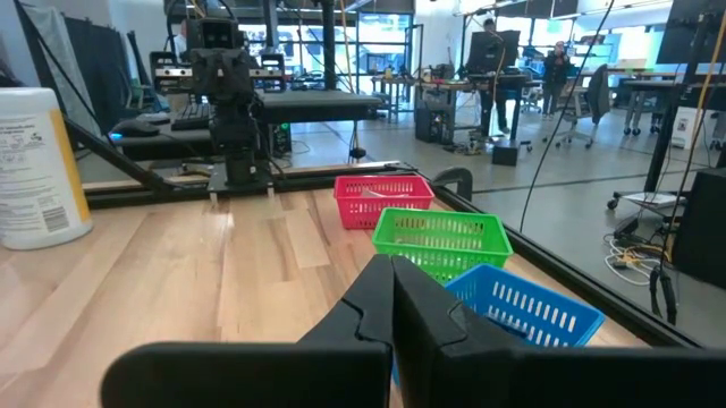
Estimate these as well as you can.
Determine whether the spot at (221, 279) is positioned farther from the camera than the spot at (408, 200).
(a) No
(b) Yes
a

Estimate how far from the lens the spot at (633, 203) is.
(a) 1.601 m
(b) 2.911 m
b

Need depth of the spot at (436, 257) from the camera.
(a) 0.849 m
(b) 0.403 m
b

